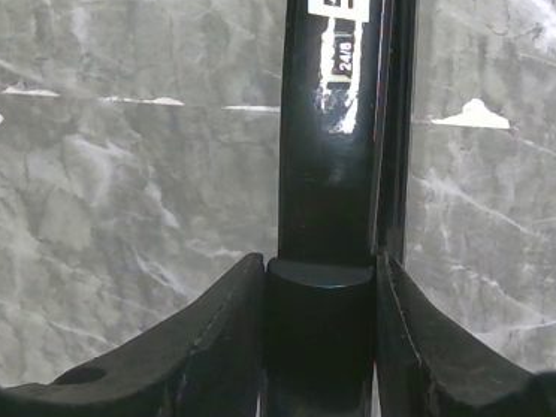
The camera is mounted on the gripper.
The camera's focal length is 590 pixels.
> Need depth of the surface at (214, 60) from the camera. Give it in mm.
approximately 194 mm
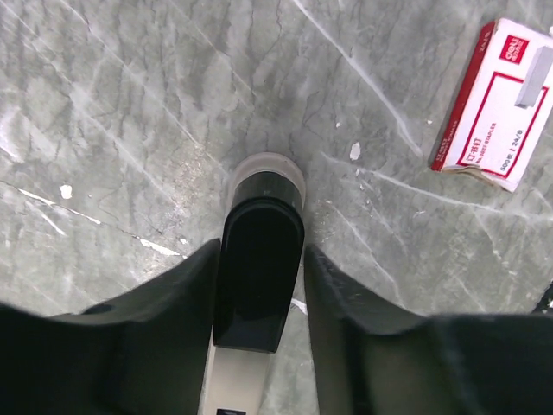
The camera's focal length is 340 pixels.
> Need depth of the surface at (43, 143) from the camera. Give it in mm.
approximately 158 mm
